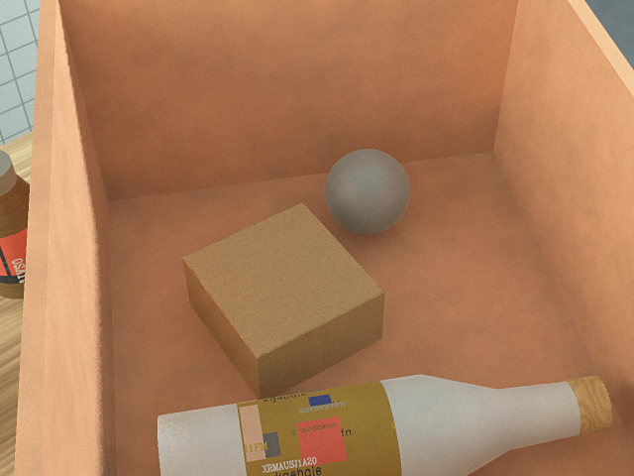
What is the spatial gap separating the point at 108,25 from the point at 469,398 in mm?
301

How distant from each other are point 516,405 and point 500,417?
12 mm

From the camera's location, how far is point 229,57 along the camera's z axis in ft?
1.89

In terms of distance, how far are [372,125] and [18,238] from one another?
248mm

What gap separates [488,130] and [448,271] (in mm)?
125

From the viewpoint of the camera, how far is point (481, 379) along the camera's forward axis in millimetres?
536

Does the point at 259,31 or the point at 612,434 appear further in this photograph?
the point at 259,31

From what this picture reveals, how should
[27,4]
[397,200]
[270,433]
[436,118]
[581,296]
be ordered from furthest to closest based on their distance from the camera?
[27,4], [436,118], [397,200], [581,296], [270,433]

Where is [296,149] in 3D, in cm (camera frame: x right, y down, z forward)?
(-1.4, -6.2, 64.0)

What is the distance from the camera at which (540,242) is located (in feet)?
1.98

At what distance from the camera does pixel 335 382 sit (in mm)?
535

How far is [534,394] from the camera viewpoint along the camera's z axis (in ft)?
1.56

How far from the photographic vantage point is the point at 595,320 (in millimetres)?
532

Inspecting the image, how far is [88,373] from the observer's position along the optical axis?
0.45 meters

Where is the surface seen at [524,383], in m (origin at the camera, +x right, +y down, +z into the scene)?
(0.121, 0.085, 0.533)

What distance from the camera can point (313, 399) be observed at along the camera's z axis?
46.0cm
